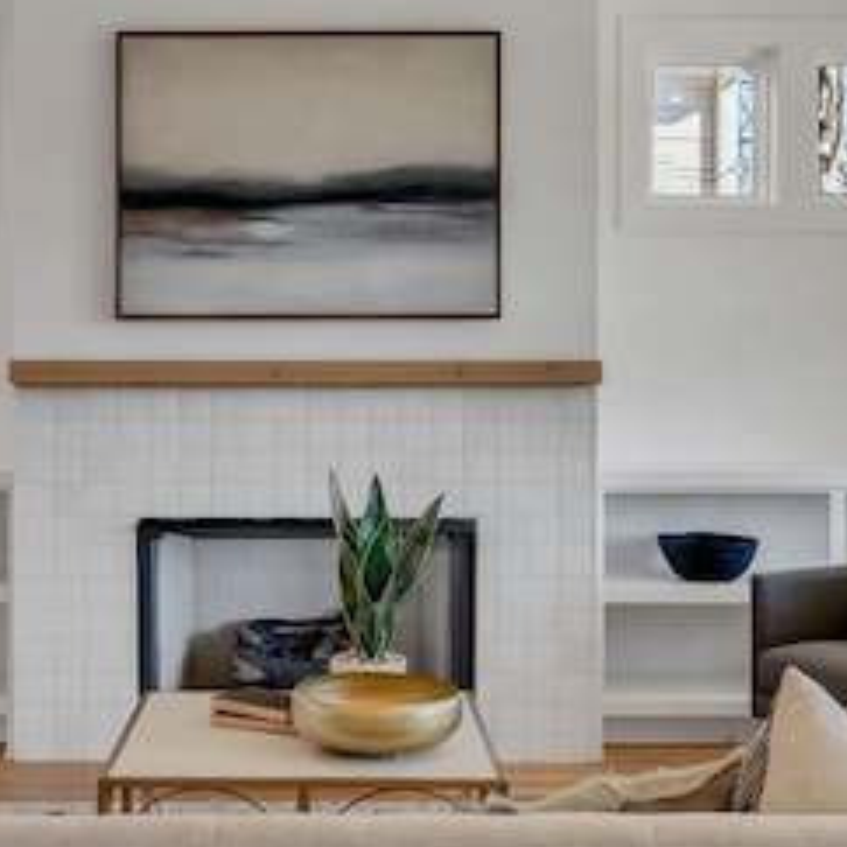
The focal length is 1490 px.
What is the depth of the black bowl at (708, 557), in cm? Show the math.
Edges: (658, 549), (757, 554)
True size ~ 29.9 cm
Size in the image = sqrt((757 - 658)**2 + (554 - 549)**2) = 99 px
Depth = focal length * true size / size in the image = 1490 * 29.9 / 99 = 450.0 cm
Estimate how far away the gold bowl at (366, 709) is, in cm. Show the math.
Edges: (289, 714), (464, 714)
True size ~ 32.5 cm
Size in the image = 464 - 289 = 175 px
Depth = focal length * true size / size in the image = 1490 * 32.5 / 175 = 276.7 cm
